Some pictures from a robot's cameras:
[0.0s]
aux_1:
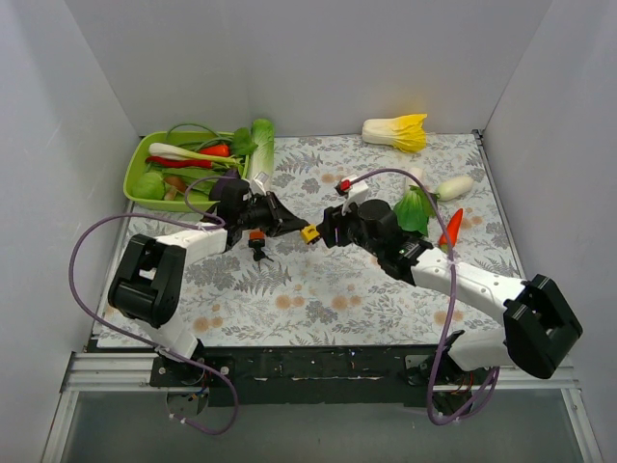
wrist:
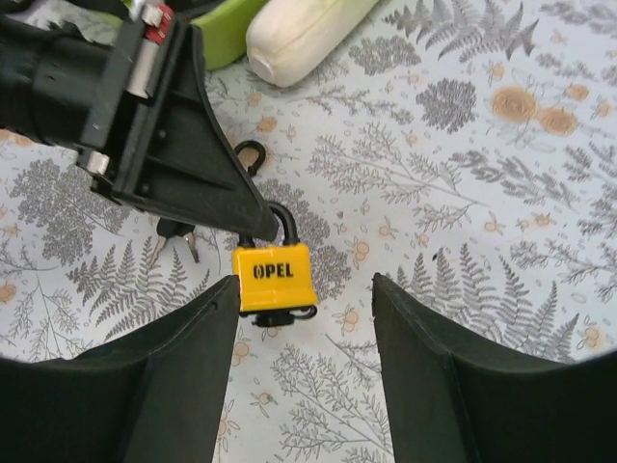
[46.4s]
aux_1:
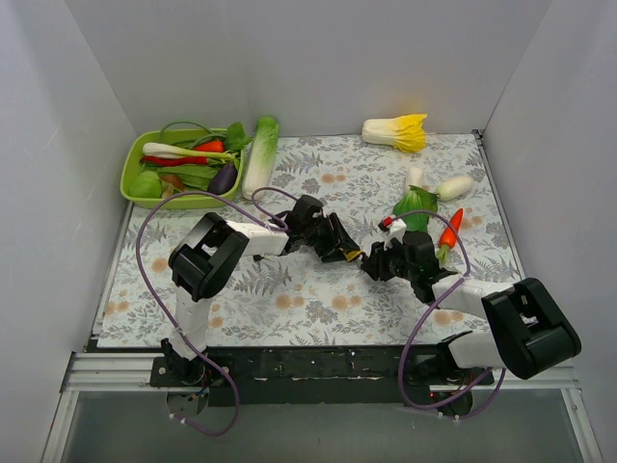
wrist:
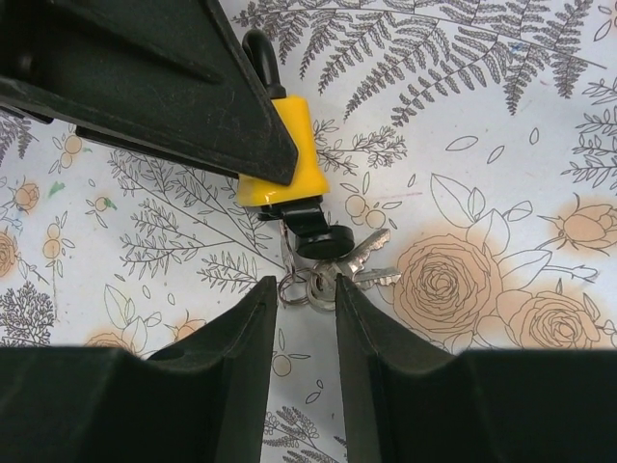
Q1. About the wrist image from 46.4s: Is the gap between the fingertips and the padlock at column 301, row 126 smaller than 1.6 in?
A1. No.

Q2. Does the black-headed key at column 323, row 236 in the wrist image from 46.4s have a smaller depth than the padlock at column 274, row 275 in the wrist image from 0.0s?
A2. Yes.

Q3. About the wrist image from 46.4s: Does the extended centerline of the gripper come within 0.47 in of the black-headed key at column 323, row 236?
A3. No.

